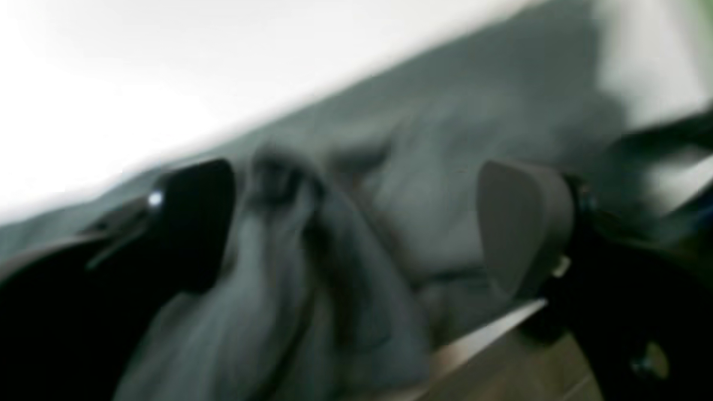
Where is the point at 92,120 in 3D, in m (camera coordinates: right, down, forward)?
(-0.154, -0.046, 0.189)

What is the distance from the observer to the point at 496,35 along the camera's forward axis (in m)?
0.24

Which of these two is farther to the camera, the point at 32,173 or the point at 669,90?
the point at 669,90

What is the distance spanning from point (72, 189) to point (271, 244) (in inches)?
4.67

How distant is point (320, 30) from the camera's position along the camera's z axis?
0.749 feet

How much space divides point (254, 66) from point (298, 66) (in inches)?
1.13

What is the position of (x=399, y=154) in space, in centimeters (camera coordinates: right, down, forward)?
(2.5, -2.7, 19.2)

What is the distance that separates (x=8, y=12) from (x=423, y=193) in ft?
0.87

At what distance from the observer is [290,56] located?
0.22 meters

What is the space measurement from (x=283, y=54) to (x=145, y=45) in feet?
0.28

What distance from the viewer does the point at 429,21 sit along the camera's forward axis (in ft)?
0.81

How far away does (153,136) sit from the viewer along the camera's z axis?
195 millimetres

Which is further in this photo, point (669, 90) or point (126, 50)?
point (669, 90)

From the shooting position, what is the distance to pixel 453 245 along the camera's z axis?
18.0cm

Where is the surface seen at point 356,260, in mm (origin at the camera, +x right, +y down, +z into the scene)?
(0, 32, 173)

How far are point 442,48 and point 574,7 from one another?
0.14 meters

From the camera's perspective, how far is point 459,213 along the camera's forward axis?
18.5 centimetres

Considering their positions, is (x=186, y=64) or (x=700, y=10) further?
(x=700, y=10)

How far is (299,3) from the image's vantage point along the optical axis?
0.749 feet

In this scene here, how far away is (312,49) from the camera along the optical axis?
22.5 centimetres

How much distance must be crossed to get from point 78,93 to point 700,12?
1.732 feet
